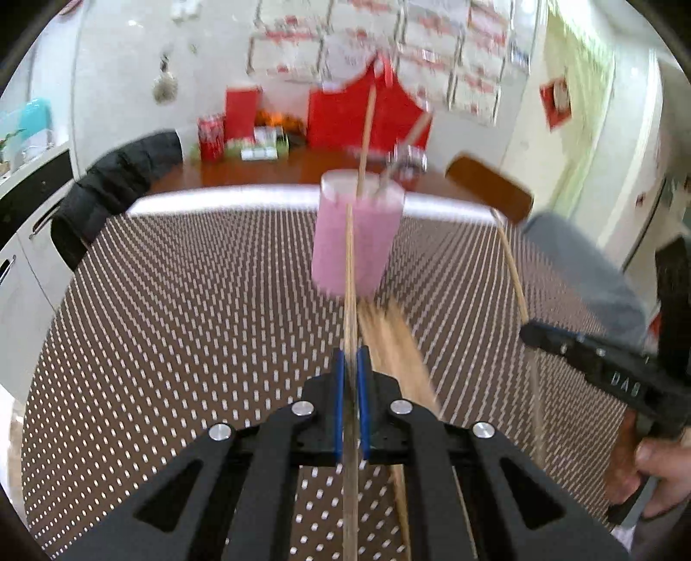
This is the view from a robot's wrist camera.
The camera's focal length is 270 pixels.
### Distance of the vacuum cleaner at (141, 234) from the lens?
This photo doesn't show any vacuum cleaner.

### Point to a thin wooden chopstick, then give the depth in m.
(350, 268), 0.153 metres

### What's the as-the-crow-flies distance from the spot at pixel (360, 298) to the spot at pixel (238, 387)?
Looks like 0.151 metres.

